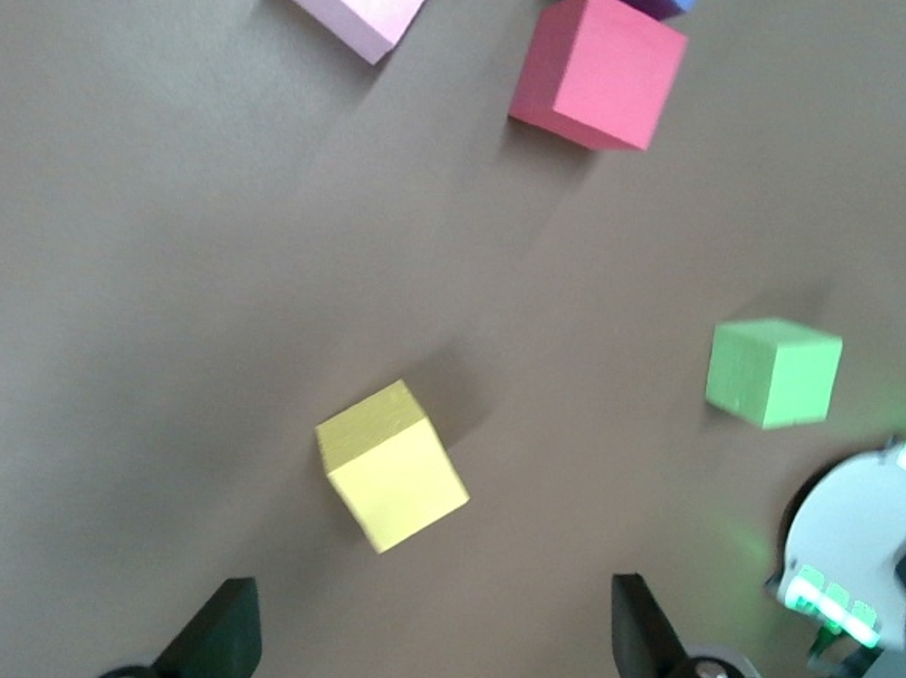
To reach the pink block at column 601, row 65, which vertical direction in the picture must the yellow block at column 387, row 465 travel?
up
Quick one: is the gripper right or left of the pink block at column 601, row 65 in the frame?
left
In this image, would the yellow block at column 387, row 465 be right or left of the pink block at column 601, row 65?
left
